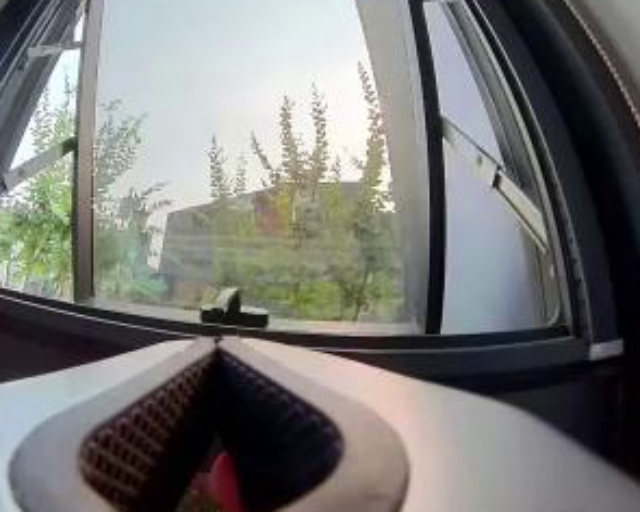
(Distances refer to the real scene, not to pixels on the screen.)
how far point <350, 64> from point <113, 1>
Reply in plain English. Measured in 3D, the distance from point <350, 64> to point <113, 1> is 55 centimeters.
Are the camera and point <476, 350> more than 10 centimeters apart? (yes/no) yes
From the camera's point of view, which is nearer: point <113, 1> or point <417, 361>? Reply in plain English. Of point <417, 361> and point <113, 1>, the one nearer the lens is point <417, 361>.
Roughly how much farther back than point <465, 198> is point <165, 287>? Reply in plain English. Relative to the camera, point <165, 287> is deeper than point <465, 198> by 9 centimeters.
